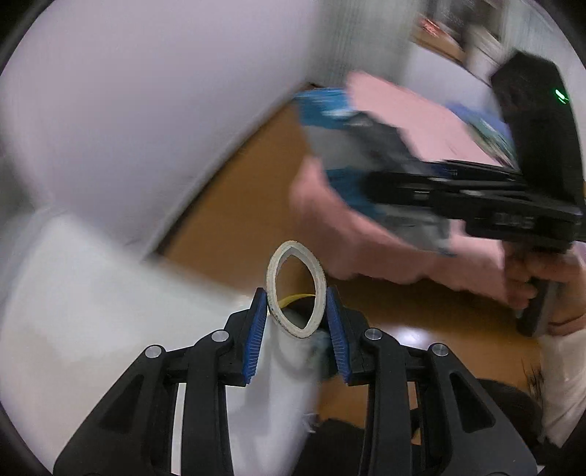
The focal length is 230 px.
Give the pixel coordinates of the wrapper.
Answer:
(330, 110)

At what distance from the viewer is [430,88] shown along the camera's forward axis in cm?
184.7

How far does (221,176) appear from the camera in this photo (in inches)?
47.47

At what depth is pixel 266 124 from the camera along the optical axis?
62.80 inches

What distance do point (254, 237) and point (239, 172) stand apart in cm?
46.6

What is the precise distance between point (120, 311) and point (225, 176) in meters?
1.17

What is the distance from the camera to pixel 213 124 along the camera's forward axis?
936 mm

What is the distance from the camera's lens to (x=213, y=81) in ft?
2.49

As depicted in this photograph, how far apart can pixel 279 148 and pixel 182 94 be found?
33.90 inches

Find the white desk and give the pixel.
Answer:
(73, 293)

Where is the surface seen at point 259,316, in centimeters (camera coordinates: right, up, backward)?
(-1.5, -3.6, -9.8)

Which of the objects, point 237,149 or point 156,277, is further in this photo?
point 237,149

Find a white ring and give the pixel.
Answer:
(272, 278)

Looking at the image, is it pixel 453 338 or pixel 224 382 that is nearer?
pixel 224 382

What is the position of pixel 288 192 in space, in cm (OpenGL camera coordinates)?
(-2.8, 24.6, -119.3)

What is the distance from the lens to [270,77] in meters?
1.27

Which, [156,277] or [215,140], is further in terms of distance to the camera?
[215,140]

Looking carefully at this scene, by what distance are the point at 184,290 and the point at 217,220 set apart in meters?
0.92

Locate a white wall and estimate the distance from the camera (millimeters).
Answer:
(147, 92), 464 millimeters

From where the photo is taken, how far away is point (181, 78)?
577 millimetres

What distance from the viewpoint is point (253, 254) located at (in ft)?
3.13

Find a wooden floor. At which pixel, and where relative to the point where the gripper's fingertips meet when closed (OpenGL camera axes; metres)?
[238,205], offset (-0.276, 0.196, -0.970)
